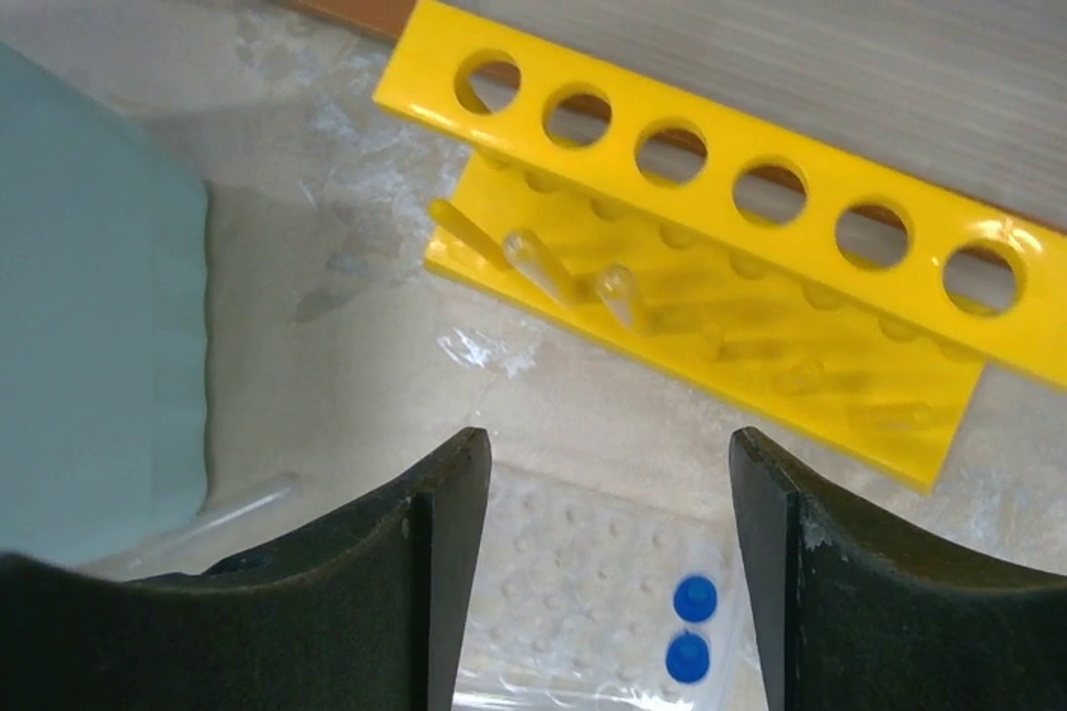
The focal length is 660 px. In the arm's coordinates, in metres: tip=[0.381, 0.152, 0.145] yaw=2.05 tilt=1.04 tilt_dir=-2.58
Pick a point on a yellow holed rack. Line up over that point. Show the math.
Yellow holed rack: at (823, 338)
Spot straight below the gripper: (659, 450)
Error right in the picture ~ 0.067 m
Error up in the picture ~ 0.042 m
Picture right, in the arm's axes = (cos(yaw), sin(yaw)) = (cos(2.05), sin(2.05)) = (-0.461, 0.887)
Picture up, in the arm's axes = (-sin(yaw), cos(yaw)) = (-0.887, -0.461)
Move = error right * picture right + error up * picture up = 0.067 * (-0.461, 0.887) + 0.042 * (-0.887, -0.461) = (-0.068, 0.040) m
Target = tip + move = (0.381, 0.152) + (-0.068, 0.040) = (0.313, 0.192) m
Distance to move = sqrt((-0.068)**2 + 0.040**2) = 0.079 m
Lined up to begin with (within 0.02 m)? 0.079 >= 0.02, so no
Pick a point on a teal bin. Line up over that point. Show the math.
Teal bin: at (85, 270)
Spot straight below the gripper: (659, 450)
Error right in the picture ~ -0.198 m
Error up in the picture ~ 0.064 m
Picture right, in the arm's axes = (cos(yaw), sin(yaw)) = (cos(2.05), sin(2.05)) = (-0.461, 0.887)
Picture up, in the arm's axes = (-sin(yaw), cos(yaw)) = (-0.887, -0.461)
Move = error right * picture right + error up * picture up = -0.198 * (-0.461, 0.887) + 0.064 * (-0.887, -0.461) = (0.035, -0.205) m
Target = tip + move = (0.381, 0.152) + (0.035, -0.205) = (0.416, -0.053) m
Distance to move = sqrt(0.035**2 + (-0.205)**2) = 0.208 m
Lined up to begin with (within 0.02 m)? 0.208 >= 0.02, so no
